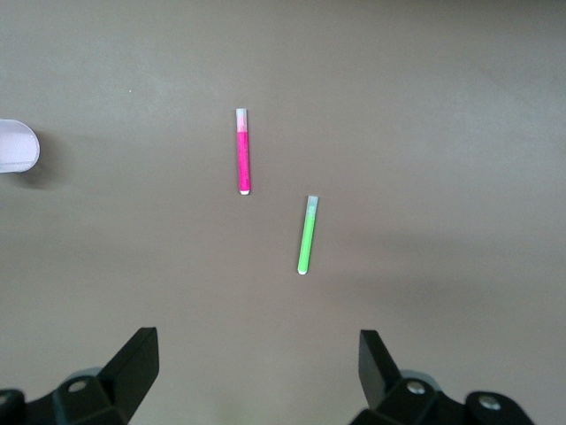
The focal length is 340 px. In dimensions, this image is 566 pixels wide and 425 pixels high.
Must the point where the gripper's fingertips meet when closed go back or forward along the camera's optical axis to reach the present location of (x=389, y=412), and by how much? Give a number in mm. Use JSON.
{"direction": "back", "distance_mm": 71}

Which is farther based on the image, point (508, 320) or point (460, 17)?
point (508, 320)

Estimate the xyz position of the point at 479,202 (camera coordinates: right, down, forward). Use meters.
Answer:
(0.320, -0.019, 0.560)

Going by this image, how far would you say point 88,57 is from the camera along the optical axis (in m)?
0.519

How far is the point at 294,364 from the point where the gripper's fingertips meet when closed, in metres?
0.499

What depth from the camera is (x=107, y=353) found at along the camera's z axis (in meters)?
0.611

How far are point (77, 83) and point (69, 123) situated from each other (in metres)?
0.063

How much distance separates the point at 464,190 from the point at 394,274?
7.01 inches

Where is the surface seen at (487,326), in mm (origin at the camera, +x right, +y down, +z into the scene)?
(359, 199, 601)

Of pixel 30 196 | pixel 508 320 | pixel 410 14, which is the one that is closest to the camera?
pixel 410 14

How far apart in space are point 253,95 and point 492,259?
482mm

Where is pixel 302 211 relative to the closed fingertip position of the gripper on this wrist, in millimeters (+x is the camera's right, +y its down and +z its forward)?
(38, -64, 399)

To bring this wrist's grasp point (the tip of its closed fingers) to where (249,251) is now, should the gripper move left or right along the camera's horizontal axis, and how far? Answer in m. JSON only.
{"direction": "left", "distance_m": 0.049}

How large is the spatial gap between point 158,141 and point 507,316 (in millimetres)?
664

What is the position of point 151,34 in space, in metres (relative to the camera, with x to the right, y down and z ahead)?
(-0.202, -0.270, 0.513)

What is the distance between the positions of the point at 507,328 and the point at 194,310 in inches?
21.82

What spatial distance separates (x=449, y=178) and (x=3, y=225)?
29.21 inches

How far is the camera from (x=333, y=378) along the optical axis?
620 mm

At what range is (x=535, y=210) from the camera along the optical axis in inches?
22.13

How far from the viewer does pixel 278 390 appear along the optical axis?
0.625 meters

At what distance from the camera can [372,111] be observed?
1.749ft

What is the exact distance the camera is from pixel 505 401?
95mm

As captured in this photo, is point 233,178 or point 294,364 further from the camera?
point 294,364

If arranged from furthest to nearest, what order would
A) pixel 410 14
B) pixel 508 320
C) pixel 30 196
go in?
pixel 508 320 → pixel 30 196 → pixel 410 14

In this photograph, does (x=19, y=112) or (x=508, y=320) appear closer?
(x=19, y=112)

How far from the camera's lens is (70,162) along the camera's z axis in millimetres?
548

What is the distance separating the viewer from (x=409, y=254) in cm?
57.6
